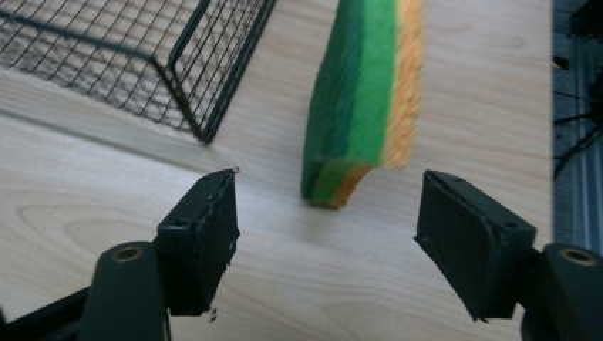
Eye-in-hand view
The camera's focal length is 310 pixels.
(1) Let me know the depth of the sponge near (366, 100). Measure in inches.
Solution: about 3.6 inches
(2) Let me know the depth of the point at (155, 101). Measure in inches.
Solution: about 7.7 inches
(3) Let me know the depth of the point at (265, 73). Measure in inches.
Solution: about 8.2 inches
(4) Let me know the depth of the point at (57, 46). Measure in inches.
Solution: about 8.2 inches
